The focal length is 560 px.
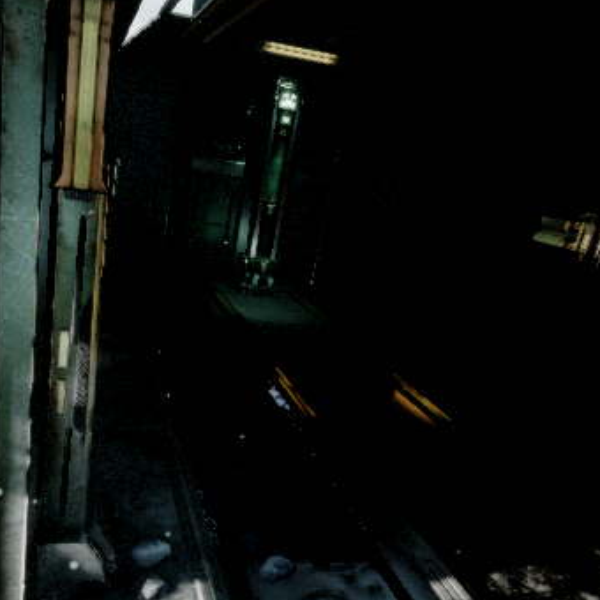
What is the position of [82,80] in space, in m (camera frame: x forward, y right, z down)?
(1.75, -0.70, -0.69)

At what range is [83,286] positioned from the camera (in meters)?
2.05

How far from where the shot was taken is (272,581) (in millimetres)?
3603

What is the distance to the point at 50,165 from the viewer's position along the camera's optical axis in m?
2.19

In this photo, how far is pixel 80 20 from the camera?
66.2 inches

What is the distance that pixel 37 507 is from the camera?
284 cm

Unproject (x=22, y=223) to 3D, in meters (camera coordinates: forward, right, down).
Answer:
(1.99, -1.04, -0.28)

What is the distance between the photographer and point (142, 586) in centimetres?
278

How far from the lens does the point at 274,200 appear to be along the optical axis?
36.4 feet

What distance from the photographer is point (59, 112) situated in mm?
2453

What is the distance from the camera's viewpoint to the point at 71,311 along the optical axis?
2.07 m
